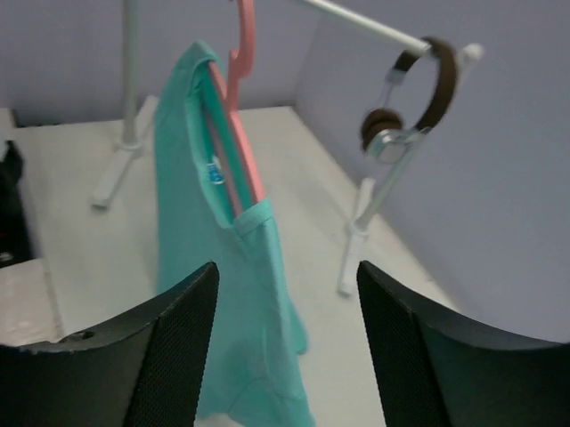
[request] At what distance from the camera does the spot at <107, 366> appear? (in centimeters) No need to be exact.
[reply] 6 centimeters
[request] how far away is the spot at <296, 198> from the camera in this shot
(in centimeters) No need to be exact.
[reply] 84 centimeters
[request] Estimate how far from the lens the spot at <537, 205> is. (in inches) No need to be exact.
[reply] 25 inches
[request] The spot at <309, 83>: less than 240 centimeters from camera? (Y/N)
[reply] Y
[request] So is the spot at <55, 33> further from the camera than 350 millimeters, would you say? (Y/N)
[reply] Y
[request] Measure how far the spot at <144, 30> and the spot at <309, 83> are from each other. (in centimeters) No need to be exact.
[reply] 48 centimeters
